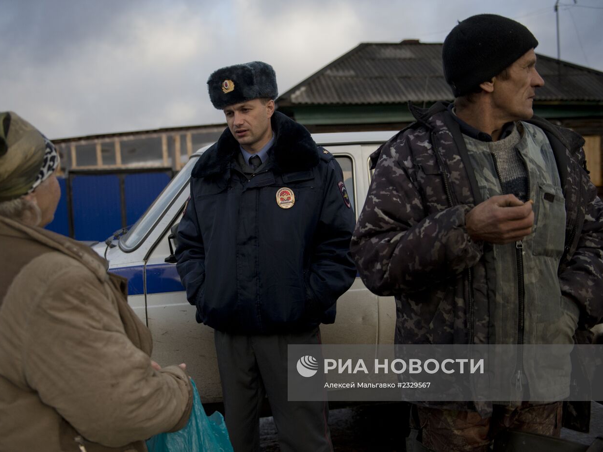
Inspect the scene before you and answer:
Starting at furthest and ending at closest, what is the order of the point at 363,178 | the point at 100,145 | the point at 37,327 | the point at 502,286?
the point at 100,145 → the point at 363,178 → the point at 502,286 → the point at 37,327

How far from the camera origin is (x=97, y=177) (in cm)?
1313

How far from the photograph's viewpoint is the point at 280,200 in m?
2.59

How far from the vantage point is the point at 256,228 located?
8.35ft

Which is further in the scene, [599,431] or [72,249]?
[599,431]

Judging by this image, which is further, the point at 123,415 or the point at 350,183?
the point at 350,183

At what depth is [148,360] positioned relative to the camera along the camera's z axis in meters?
1.47

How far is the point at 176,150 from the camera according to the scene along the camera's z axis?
629 inches

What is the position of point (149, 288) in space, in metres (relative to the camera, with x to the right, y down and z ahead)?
(-0.93, 0.38, 3.27)

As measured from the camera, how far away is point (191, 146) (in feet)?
51.9

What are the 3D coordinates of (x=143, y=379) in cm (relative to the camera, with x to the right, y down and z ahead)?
(-42, 41, 143)

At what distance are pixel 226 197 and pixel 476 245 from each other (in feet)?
4.31

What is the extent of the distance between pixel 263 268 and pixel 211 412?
5.42ft

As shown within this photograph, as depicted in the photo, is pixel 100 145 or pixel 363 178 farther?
pixel 100 145

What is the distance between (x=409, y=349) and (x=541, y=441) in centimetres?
50

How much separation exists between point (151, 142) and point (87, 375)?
15608 millimetres

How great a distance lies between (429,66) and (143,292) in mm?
13988

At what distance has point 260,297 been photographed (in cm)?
249

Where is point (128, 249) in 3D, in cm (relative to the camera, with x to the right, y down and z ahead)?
(-109, 15, 336)

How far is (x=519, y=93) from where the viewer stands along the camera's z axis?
193cm

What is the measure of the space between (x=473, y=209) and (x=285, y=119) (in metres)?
1.38

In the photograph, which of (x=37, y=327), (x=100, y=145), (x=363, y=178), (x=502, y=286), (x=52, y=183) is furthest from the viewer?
(x=100, y=145)

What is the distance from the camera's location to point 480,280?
1.83 metres
